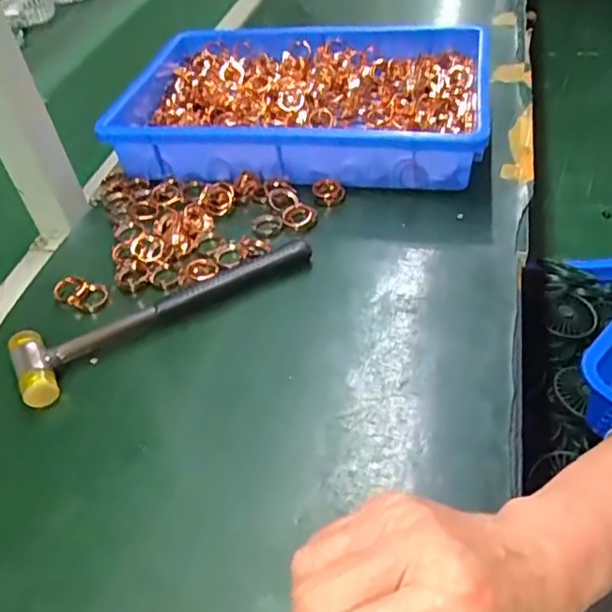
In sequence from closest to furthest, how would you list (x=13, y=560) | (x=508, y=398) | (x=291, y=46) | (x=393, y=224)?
(x=13, y=560), (x=508, y=398), (x=393, y=224), (x=291, y=46)

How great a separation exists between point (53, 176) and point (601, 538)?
1.602 feet

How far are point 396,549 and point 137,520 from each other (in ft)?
0.705

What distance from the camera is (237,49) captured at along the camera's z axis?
27.75 inches

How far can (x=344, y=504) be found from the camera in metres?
0.361

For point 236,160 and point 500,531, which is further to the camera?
point 236,160

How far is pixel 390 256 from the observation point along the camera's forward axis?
1.655 ft

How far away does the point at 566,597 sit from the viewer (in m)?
0.224

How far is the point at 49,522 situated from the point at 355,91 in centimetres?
50.9

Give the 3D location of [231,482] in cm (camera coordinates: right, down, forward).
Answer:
(-4.7, 11.1, 38.0)

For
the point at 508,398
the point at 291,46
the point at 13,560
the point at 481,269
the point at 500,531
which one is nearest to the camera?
the point at 500,531

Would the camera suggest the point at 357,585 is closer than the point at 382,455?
Yes

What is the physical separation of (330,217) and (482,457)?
260 mm

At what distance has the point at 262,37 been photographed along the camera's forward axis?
687mm

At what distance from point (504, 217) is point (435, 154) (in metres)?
0.081

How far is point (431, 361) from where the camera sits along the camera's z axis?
42.8 centimetres

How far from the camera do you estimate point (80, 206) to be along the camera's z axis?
566mm

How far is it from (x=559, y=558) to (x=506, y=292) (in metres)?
0.256

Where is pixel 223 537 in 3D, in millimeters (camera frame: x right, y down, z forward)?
(-48, 137, 359)

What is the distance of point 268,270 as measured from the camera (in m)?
0.476

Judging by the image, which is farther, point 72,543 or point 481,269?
point 481,269

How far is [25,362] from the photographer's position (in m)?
0.432

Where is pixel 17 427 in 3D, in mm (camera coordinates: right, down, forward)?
(-203, 85, 427)
